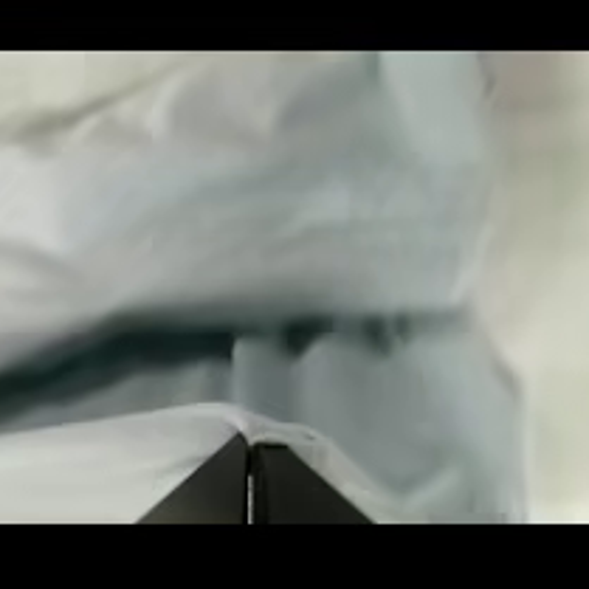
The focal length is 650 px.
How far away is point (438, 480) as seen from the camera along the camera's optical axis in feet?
0.902

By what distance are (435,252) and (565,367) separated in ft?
0.221

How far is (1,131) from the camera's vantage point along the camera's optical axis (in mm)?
362

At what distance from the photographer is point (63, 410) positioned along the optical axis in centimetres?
34.6

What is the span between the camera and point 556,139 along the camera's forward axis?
259 mm

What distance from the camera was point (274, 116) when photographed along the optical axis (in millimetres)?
303

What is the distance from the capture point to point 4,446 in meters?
0.357

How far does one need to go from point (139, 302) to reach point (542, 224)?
7.56 inches

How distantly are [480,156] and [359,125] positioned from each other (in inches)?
2.11

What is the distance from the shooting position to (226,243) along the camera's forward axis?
1.026 ft

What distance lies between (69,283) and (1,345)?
5.7 cm

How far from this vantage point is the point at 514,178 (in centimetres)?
26.5

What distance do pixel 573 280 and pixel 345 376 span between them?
10.0 centimetres

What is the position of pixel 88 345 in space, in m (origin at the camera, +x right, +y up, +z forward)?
(-0.111, -0.027, 0.341)

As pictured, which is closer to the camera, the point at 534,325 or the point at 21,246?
the point at 534,325

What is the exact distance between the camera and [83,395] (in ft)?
1.123

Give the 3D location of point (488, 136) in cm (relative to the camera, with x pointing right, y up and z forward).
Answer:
(7.7, 6.3, 26.8)

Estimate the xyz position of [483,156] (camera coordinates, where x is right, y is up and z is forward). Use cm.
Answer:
(7.5, 5.5, 26.9)
